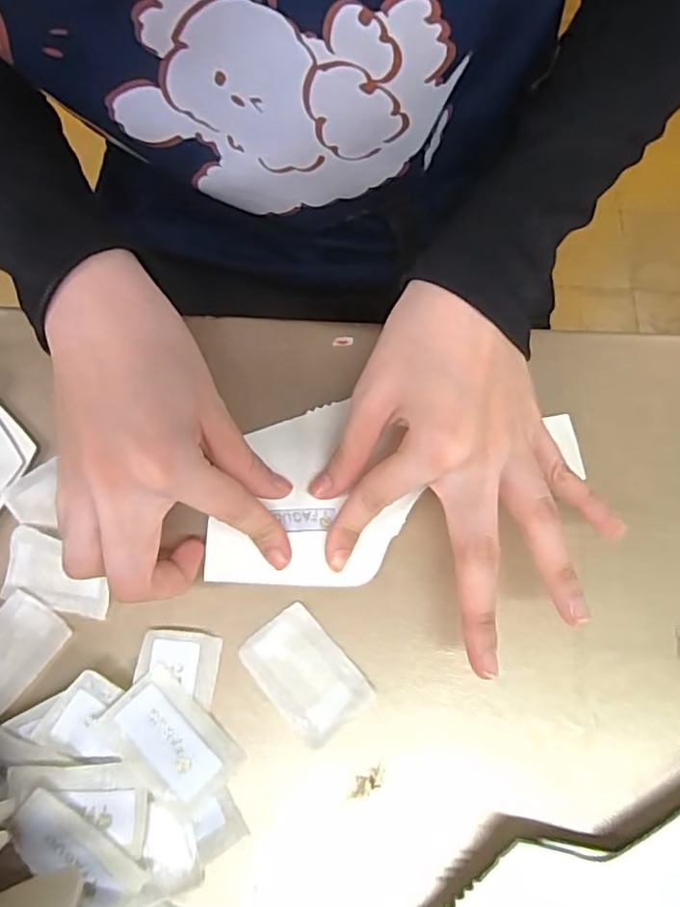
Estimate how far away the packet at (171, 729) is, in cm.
24.2
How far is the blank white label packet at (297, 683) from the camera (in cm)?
25.5
